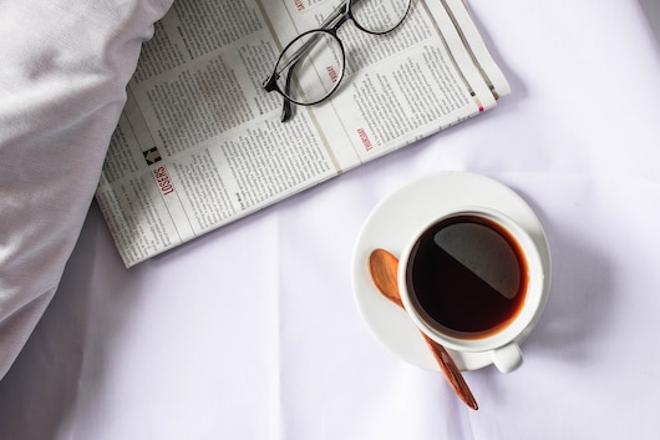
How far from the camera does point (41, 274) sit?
0.53 m

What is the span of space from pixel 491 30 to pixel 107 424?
18.2 inches

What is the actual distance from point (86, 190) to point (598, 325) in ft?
1.39

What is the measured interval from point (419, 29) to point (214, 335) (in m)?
0.31

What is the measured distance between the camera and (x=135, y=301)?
1.94 ft

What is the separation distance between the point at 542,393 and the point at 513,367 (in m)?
0.09

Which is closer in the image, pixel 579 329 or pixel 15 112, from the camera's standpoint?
pixel 15 112

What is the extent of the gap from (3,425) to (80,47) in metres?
0.33

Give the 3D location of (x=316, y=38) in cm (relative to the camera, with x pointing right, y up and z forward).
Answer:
(-1, 15, 58)

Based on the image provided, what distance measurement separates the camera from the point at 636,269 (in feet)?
1.85

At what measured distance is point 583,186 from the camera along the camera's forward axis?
0.56 m

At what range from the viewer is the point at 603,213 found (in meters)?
0.56

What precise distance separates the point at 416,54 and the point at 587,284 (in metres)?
0.23

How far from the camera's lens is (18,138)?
1.59 ft

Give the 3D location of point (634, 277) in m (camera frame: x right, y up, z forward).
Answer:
(0.24, -0.05, 0.56)

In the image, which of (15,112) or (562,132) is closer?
(15,112)

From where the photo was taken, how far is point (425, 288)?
0.53m

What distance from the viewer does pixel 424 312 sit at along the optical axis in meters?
0.52

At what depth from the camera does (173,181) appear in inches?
23.2

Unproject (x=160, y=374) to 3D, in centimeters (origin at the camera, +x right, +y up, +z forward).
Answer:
(-14, -13, 59)
